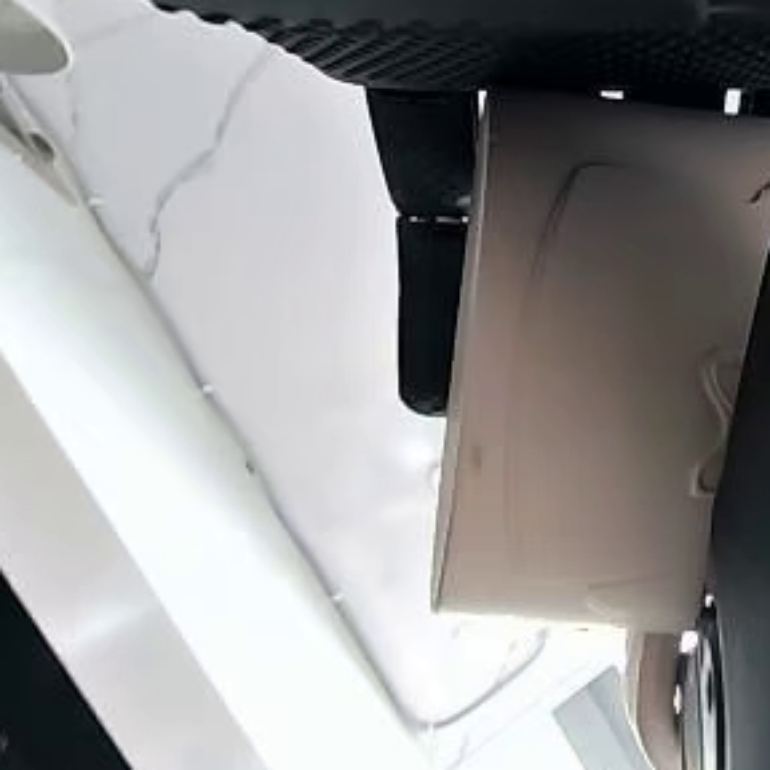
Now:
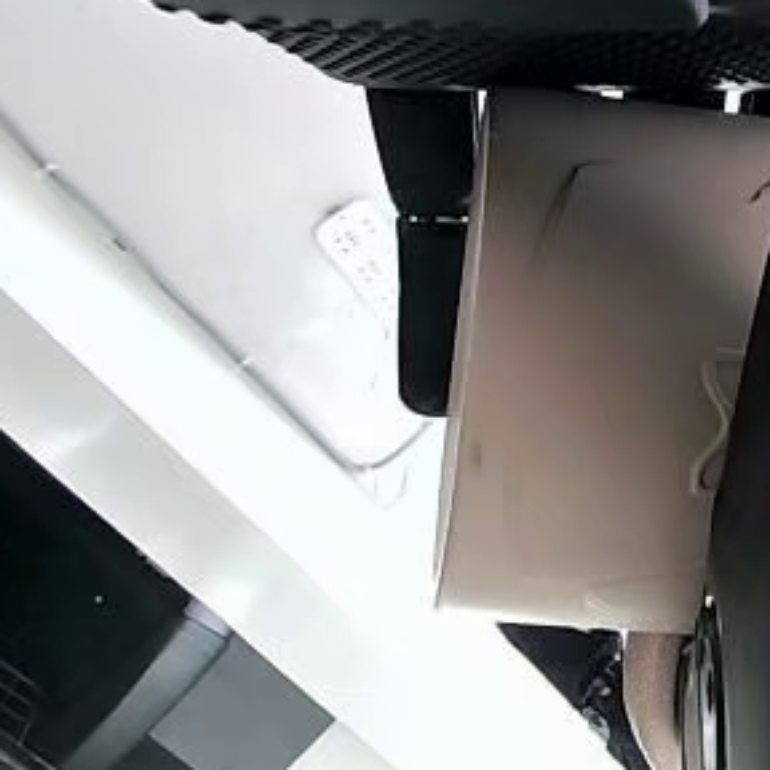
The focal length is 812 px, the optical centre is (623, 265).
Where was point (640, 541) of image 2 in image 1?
moved
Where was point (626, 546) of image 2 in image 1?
moved
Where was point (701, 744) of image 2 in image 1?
on the gripper
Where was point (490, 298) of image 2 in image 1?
moved
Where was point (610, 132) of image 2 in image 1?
moved
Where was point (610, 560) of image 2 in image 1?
moved
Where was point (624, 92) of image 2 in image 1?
moved
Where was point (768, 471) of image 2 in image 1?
on the gripper
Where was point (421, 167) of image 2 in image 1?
on the gripper
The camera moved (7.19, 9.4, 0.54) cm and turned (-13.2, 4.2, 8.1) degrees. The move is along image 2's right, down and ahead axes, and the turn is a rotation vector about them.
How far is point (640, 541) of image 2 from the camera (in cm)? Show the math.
In image 1: it moved, so can't triangulate
Depth ≈ 8.9 cm
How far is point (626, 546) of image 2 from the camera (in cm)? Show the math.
In image 1: it moved, so can't triangulate
Depth ≈ 8.9 cm
